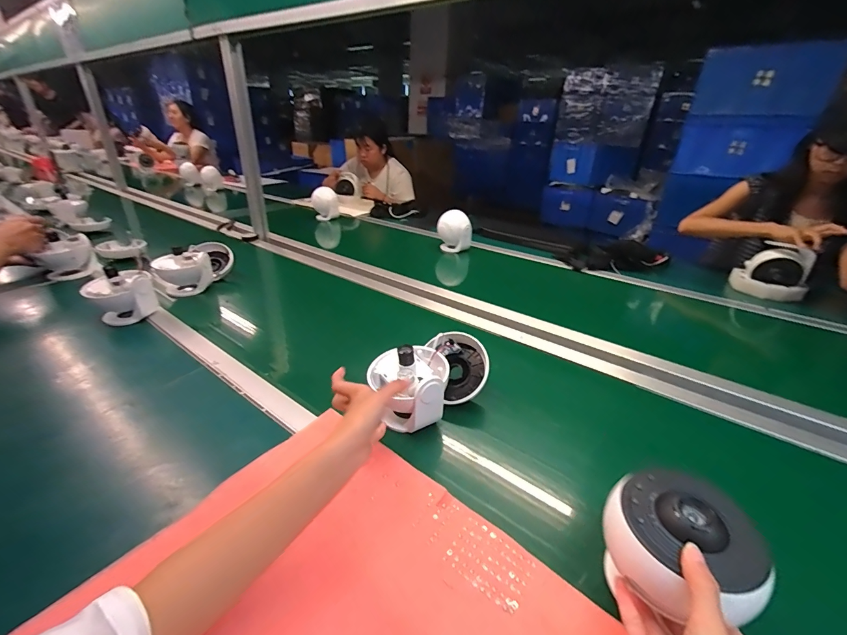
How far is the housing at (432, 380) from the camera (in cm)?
56.7
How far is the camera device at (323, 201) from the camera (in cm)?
161.8
